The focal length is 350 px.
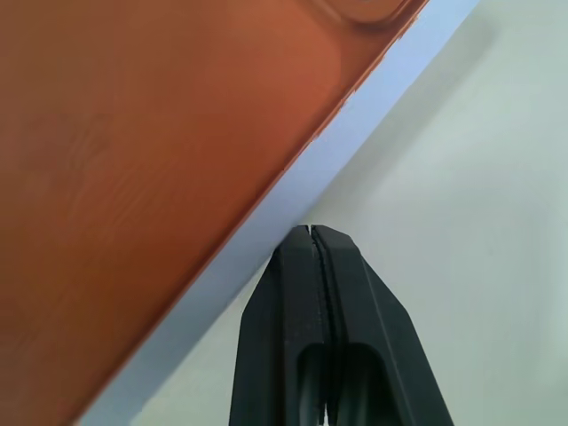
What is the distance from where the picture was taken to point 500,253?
0.130 meters

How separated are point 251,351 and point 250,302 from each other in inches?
0.43

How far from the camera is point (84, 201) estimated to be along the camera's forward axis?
9.2 cm

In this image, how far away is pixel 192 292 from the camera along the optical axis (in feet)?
0.259

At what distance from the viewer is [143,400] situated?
0.255ft

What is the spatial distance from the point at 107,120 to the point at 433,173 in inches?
4.40

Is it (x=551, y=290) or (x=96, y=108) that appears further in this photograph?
(x=551, y=290)

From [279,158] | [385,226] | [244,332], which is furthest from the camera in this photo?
[385,226]

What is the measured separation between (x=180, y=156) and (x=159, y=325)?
4.2 cm

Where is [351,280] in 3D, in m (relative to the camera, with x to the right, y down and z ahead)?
(0.014, 0.013, 0.069)

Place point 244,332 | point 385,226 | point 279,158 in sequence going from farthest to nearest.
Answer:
point 385,226 > point 279,158 > point 244,332

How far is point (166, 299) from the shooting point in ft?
0.272

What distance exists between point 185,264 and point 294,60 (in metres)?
0.062

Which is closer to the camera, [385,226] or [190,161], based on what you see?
[190,161]

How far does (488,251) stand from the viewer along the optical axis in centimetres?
13.0

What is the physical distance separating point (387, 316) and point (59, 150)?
9.2cm

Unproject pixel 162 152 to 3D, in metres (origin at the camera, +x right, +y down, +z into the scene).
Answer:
(-0.031, -0.016, 0.093)

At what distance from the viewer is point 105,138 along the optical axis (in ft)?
0.310

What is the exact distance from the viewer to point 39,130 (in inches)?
3.71

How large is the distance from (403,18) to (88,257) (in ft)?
0.335

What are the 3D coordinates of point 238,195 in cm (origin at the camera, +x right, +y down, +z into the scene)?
(-1.0, -0.4, 8.7)

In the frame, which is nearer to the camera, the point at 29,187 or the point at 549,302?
the point at 29,187

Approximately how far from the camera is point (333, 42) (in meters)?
0.095
